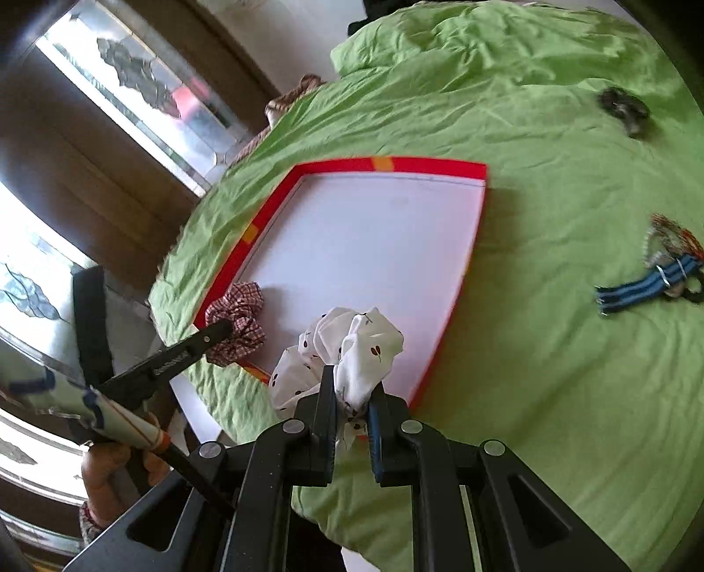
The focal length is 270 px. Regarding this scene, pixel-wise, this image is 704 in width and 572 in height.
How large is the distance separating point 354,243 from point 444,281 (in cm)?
10.2

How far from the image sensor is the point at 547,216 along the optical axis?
0.623ft

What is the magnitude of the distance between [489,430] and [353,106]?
0.549 meters

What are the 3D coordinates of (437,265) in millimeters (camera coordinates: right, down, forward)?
(76, -31, 216)

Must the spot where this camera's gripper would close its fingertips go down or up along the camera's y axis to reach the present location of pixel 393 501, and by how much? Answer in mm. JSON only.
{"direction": "down", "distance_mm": 101}

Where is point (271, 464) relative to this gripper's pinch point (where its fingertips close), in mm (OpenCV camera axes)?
(-20, 5, -71)

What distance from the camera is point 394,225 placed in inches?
10.11

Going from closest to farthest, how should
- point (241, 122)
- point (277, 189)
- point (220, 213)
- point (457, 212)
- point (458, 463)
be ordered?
point (458, 463) → point (457, 212) → point (277, 189) → point (220, 213) → point (241, 122)

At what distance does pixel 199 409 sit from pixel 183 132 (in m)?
0.963

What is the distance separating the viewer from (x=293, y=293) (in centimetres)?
26.8

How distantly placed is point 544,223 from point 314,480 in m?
0.257

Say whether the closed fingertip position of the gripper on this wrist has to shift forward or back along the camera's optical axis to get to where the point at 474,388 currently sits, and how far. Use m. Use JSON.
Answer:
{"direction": "forward", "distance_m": 0.033}

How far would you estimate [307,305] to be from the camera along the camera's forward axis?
252 millimetres

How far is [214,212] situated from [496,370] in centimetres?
51.1

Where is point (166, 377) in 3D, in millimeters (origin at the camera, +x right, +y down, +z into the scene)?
(-116, 48, 140)

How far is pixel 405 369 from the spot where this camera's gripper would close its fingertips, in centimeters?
7.6

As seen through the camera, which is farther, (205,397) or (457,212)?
(205,397)

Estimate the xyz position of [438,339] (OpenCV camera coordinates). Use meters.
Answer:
(0.058, 0.024, 0.163)

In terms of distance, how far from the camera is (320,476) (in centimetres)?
6.3

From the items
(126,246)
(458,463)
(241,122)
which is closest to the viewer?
(458,463)

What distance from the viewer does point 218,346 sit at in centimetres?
22.2

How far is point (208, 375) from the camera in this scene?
10.85 inches

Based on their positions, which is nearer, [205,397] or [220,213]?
[205,397]

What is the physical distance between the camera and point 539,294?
170 millimetres

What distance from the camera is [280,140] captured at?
0.494 meters

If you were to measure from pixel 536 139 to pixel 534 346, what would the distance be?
0.877ft
